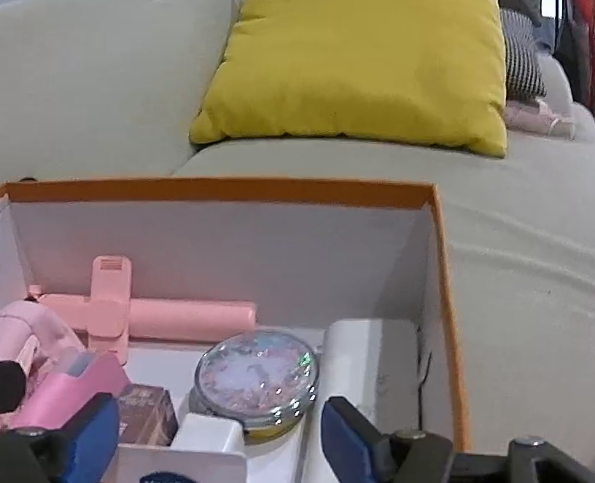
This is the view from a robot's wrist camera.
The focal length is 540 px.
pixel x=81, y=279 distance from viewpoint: 15 inches.
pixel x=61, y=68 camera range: 23 inches.
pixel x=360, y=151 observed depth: 27 inches.
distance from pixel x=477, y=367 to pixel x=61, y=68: 22 inches.
